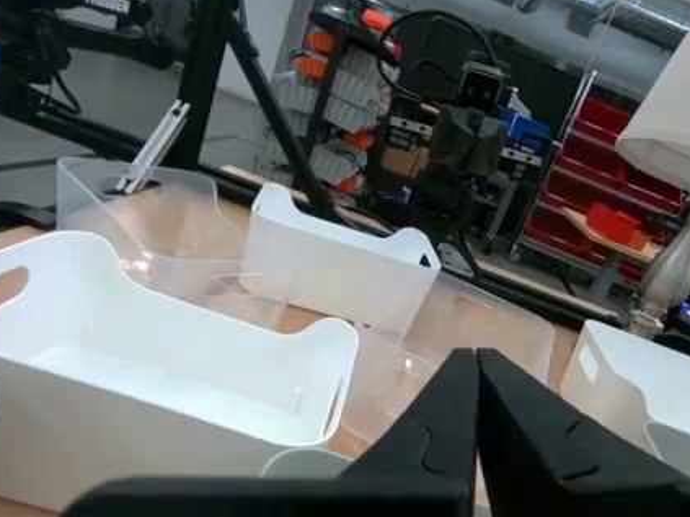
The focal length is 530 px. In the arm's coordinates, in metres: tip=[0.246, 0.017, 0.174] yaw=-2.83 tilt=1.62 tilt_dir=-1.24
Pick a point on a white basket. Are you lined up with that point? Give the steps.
White basket: at (163, 384)
Going straight down, the gripper lands: below the image
Offset right in the image ≈ -0.125 m
Offset up in the image ≈ 0.211 m
Image right, in the arm's axes = (cos(yaw), sin(yaw)) = (cos(-2.83), sin(-2.83)) = (-0.952, -0.307)
Image up, in the arm's axes = (-sin(yaw), cos(yaw)) = (0.307, -0.952)
Move = offset right × image right + offset up × image up = -0.125 × (-0.952, -0.307) + 0.211 × (0.307, -0.952) = (0.184, -0.162) m
Target = tip + move = (0.246, 0.017) + (0.184, -0.162) = (0.430, -0.145) m
Distance to move = √(0.184² + (-0.162)²) = 0.245 m
Lined up (within 0.02 m)? 0.245 ≥ 0.02, so no
